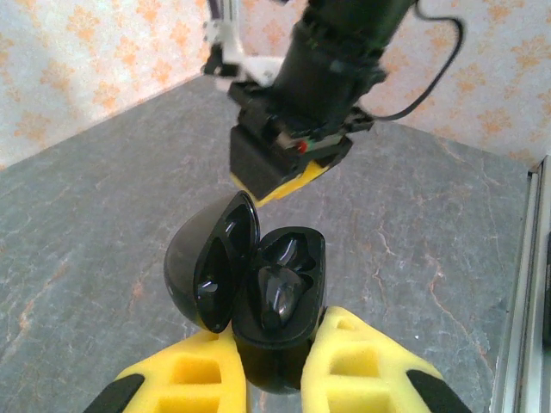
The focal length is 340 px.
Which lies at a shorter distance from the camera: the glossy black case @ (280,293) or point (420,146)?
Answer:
Closer: the glossy black case @ (280,293)
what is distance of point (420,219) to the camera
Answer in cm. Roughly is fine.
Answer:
48 cm, roughly.
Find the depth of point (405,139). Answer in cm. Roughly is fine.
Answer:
Point (405,139) sits about 63 cm away.
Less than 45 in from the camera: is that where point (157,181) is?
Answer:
yes
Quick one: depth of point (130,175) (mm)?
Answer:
Estimated at 528 mm.
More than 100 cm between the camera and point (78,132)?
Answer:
no
